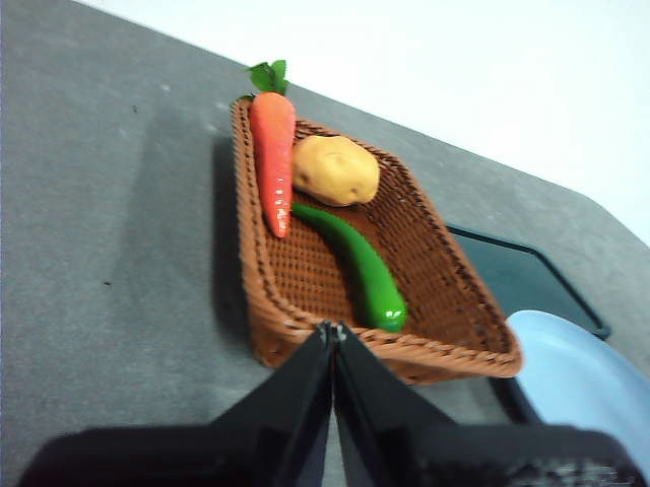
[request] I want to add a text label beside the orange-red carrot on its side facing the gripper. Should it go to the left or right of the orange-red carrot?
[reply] right
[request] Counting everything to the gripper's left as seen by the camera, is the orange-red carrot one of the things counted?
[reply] yes
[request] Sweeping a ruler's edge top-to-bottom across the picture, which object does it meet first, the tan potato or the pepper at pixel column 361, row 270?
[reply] the tan potato
